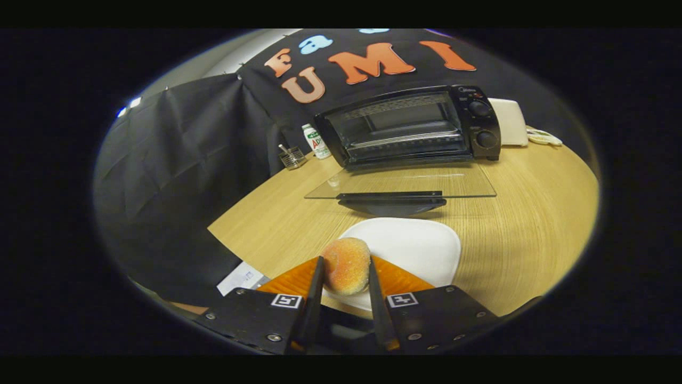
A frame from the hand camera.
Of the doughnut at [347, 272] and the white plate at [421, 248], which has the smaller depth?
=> doughnut
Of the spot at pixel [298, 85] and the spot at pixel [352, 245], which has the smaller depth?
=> spot at pixel [352, 245]
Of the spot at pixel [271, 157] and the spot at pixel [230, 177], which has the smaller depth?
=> spot at pixel [230, 177]
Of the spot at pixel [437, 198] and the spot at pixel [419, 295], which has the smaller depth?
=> spot at pixel [419, 295]
